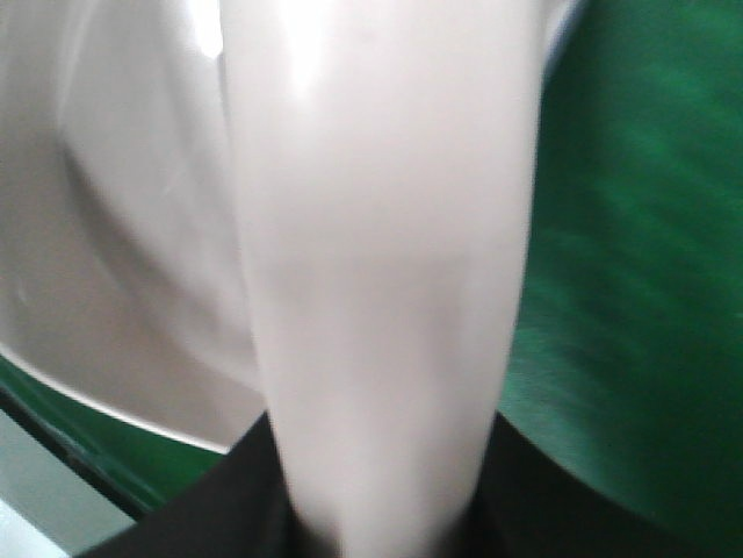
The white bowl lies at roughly 22.6 cm from the camera.
